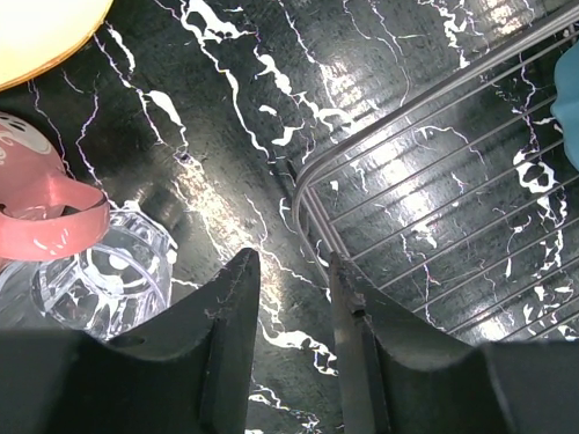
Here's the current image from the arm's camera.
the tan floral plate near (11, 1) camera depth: 24.5 centimetres
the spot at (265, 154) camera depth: 29.9 centimetres
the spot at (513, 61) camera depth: 29.7 centimetres
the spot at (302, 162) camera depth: 30.3 centimetres
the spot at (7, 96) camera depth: 27.1 centimetres
